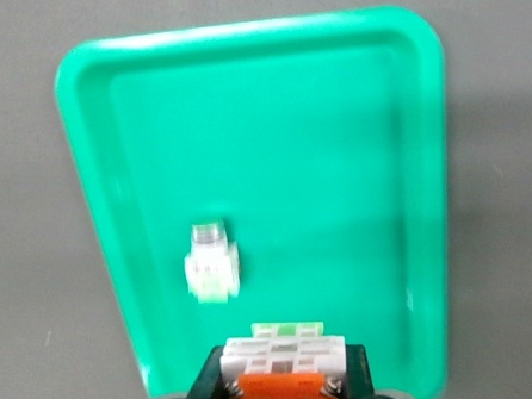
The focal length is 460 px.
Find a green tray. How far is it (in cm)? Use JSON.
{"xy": [328, 142], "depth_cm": 35.0}
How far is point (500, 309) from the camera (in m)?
0.399
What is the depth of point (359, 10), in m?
0.314
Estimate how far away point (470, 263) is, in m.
0.384
